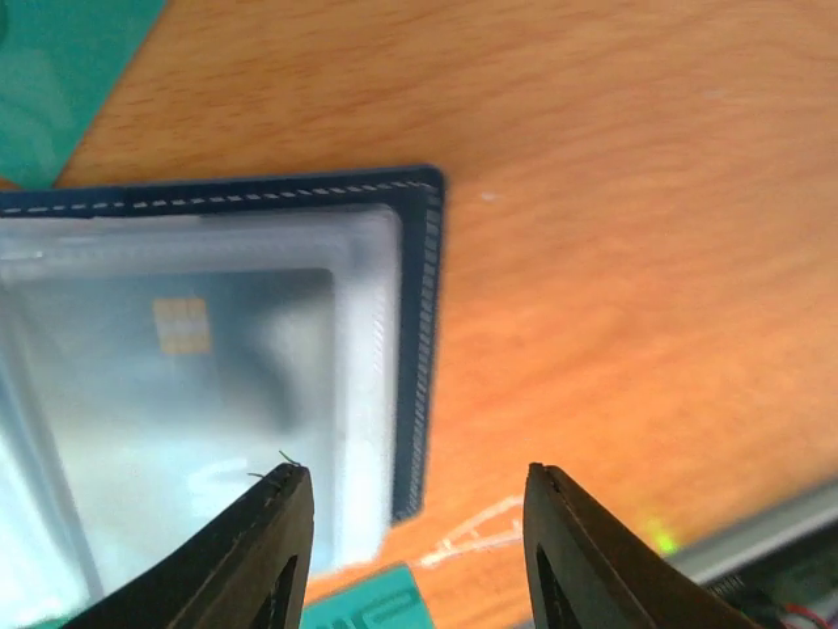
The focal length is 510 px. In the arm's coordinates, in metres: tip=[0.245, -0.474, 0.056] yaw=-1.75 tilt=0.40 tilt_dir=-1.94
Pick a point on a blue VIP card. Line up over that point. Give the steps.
Blue VIP card: pixel (66, 49)
Going straight down, the gripper lands at: (381, 417)
Error right in the picture ≈ -0.042 m
Error up in the picture ≈ 0.073 m
Picture right, in the arm's axes = (cos(yaw), sin(yaw)) = (cos(-1.75), sin(-1.75)) = (-0.178, -0.984)
Picture up, in the arm's axes = (-sin(yaw), cos(yaw)) = (0.984, -0.178)
Move = error right · picture right + error up · picture up = -0.042 · (-0.178, -0.984) + 0.073 · (0.984, -0.178) = (0.079, 0.028) m
Goal = tip + move = (0.245, -0.474) + (0.079, 0.028) = (0.324, -0.446) m
Length of the move = √(0.079² + 0.028²) = 0.084 m
Lined up before the move (within 0.02 m)? 0.084 ≥ 0.02, so no
